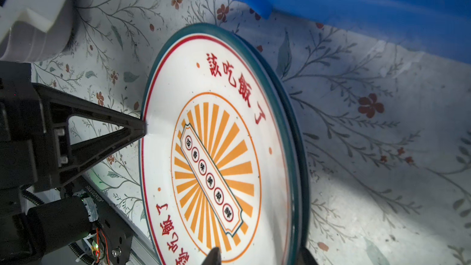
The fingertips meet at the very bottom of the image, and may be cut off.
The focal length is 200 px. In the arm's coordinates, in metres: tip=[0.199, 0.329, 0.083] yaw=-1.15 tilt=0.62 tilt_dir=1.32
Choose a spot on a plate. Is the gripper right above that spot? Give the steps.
Plate: pixel (225, 187)
Spot straight below the gripper: (274, 239)
Gap right in the picture ~ -0.055 m
Gap up in the picture ~ 0.012 m
Picture right, in the arm's axes = (cos(yaw), sin(yaw)) = (cos(-1.15), sin(-1.15)) = (0.408, -0.913)
Picture up, in the arm's axes = (-sin(yaw), cos(yaw)) = (0.913, 0.408)
Move = gap right * picture right + gap up * picture up = -0.055 * (0.408, -0.913) + 0.012 * (0.913, 0.408) = (-0.011, 0.055) m
Target = tip + move = (0.199, 0.329) + (-0.011, 0.055) = (0.188, 0.384) m
Length of the move = sqrt((-0.011)**2 + 0.055**2) = 0.056 m
Lined up (within 0.02 m)? 0.056 >= 0.02, so no
